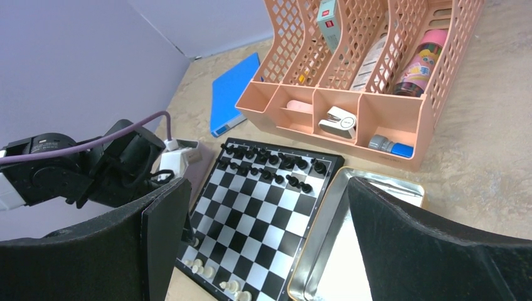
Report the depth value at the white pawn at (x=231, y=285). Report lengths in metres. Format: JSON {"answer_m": 0.425}
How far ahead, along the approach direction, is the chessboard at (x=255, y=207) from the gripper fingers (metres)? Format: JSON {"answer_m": 0.145}
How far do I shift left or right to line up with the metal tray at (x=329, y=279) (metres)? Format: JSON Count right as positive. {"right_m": 0.081}
